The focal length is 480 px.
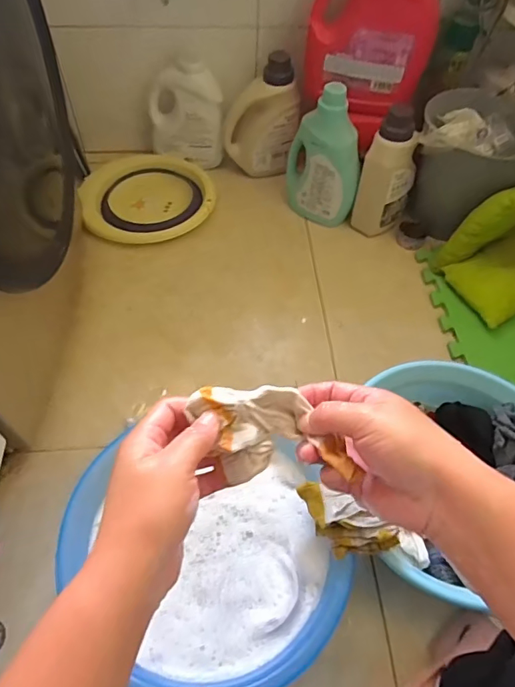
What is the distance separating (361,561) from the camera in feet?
2.35

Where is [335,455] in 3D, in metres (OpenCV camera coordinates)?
(0.047, 0.069, 0.292)

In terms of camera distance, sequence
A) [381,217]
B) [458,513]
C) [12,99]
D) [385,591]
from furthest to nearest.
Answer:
[381,217], [12,99], [385,591], [458,513]

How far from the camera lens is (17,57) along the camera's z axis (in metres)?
0.77

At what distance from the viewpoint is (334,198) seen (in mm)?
1090

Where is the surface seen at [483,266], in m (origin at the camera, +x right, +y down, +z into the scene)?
(0.486, -0.166, 1.033)

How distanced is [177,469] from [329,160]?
0.90 m

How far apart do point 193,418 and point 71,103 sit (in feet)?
3.77

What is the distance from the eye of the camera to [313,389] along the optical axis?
34.0cm

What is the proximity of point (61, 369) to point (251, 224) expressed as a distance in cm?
52.9

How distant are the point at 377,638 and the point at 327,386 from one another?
0.51m

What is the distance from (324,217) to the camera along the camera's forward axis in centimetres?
112.4

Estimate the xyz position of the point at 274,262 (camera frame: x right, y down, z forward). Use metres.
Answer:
(0.037, -0.177, 1.048)

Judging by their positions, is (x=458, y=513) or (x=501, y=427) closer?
(x=458, y=513)

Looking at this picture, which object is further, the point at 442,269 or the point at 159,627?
the point at 442,269

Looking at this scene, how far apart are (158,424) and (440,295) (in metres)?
0.86

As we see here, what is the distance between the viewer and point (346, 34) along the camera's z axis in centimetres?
96.2

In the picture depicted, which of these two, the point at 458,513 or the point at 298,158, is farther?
the point at 298,158

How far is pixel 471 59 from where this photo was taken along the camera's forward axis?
108.7 cm

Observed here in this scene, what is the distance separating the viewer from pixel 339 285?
1.05 meters

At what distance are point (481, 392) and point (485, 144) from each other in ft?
1.74

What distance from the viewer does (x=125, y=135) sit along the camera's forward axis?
1.24 m

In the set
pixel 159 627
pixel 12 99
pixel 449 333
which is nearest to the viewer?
pixel 159 627
